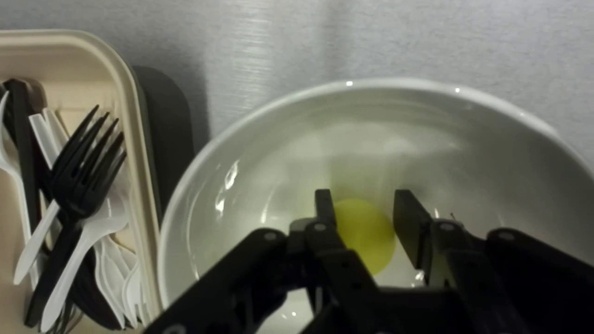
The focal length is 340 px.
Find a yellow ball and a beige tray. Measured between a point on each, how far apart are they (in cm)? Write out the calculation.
Yellow ball: pixel (365, 231), depth ≈ 17.1 cm
Beige tray: pixel (62, 58), depth ≈ 16.7 cm
Difference in the image plane ≈ 17.2 cm
Depth difference = 17.1 - 16.7 = 0.4 cm
Total distance = √(difference in the image plane² + depth difference²) = √(17.2² + 0.4²) = 17.2 cm
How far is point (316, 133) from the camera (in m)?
0.167
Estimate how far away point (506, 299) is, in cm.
8.3
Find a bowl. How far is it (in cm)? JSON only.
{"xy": [364, 138], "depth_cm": 16.9}
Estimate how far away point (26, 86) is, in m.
0.199
